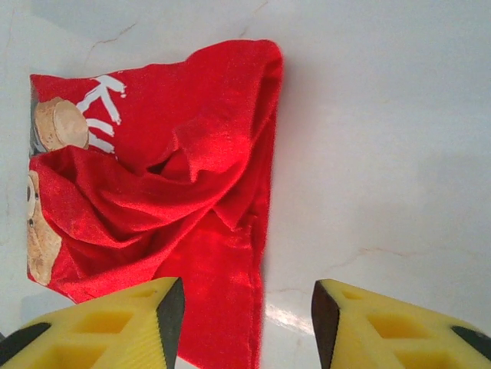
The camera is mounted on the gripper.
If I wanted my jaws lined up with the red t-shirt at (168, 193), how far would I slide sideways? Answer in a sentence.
The sideways correction needed to align the end effector with the red t-shirt at (168, 193) is 53 millimetres left.
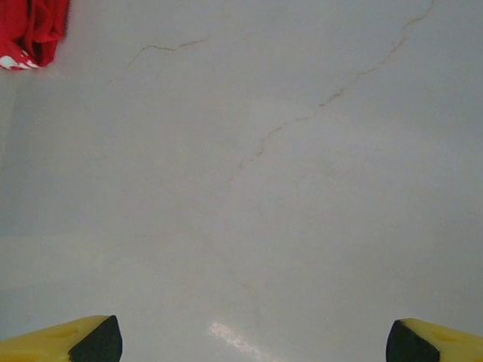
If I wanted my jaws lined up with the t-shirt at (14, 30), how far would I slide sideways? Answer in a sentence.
The sideways correction needed to align the end effector with the t-shirt at (14, 30) is 240 millimetres left.
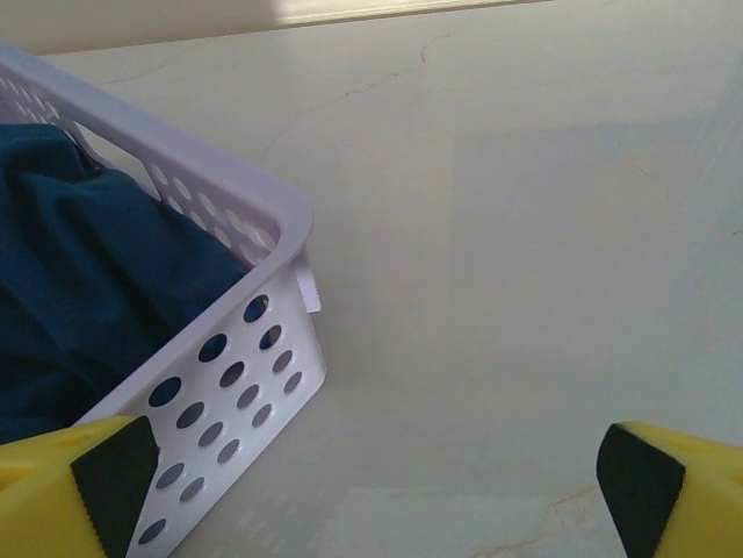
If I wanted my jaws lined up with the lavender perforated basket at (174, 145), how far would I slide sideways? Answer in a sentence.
The sideways correction needed to align the end effector with the lavender perforated basket at (174, 145) is 64 millimetres left.
